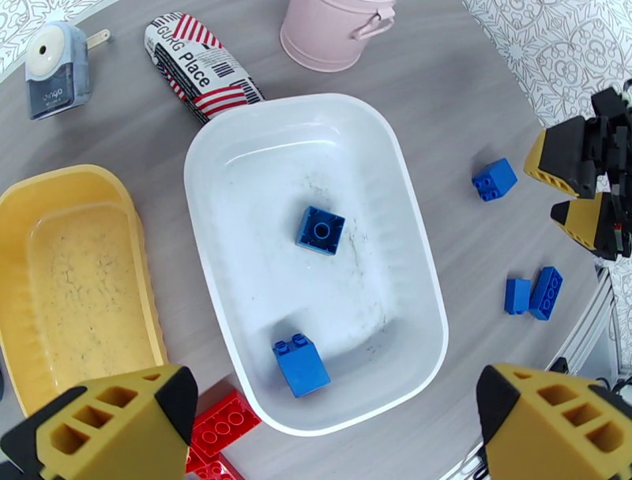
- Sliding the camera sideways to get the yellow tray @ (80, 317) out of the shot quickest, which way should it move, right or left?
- Right
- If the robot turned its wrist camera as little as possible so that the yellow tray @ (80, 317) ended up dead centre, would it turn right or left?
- Left
